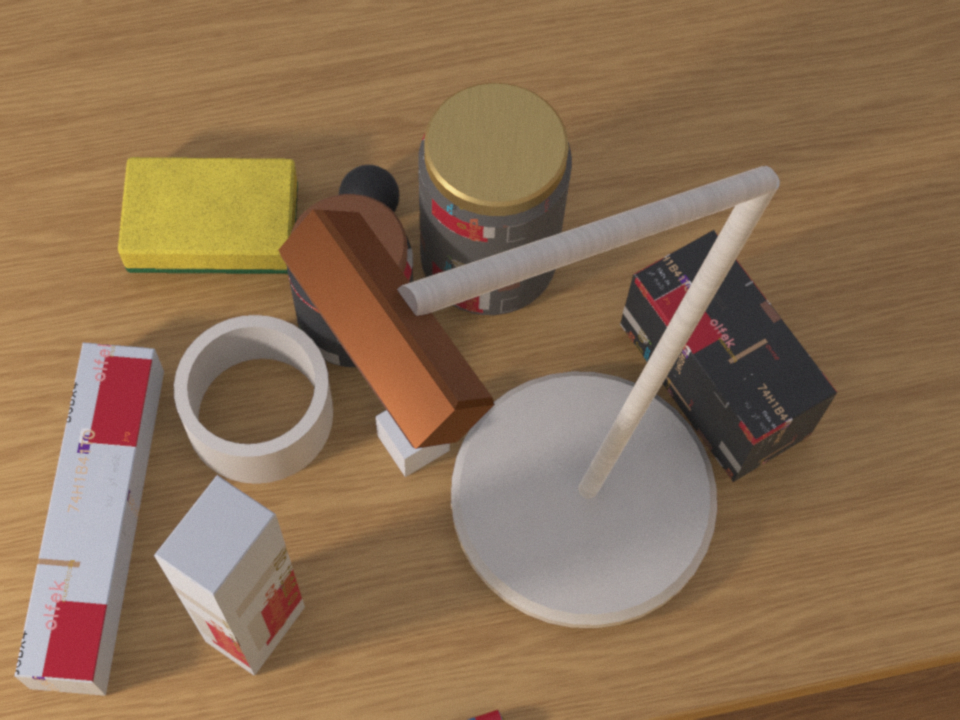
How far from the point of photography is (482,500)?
914 mm

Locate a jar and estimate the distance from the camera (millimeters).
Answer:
(491,185), 858 millimeters

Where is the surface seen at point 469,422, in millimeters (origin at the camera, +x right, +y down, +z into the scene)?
(-4, 21, 524)

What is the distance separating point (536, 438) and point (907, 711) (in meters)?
0.929

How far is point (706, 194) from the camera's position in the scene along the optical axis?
0.616 meters

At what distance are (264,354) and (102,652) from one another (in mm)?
210

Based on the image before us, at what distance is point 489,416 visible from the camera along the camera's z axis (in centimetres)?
93.6

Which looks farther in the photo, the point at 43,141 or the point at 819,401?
the point at 43,141

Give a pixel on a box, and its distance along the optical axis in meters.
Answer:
[91, 521], 0.883 meters

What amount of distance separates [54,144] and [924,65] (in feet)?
1.977

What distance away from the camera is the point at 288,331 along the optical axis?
3.027 ft

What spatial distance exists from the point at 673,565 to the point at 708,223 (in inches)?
9.59

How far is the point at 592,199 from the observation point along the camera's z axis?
102.0cm

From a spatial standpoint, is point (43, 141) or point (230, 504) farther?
point (43, 141)

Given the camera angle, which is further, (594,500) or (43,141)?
(43,141)

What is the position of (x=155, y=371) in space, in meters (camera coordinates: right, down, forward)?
(-0.199, 0.007, 0.937)

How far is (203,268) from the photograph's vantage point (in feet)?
3.223

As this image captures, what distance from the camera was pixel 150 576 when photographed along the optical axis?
2.982 ft

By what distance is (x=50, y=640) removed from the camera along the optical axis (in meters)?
0.855
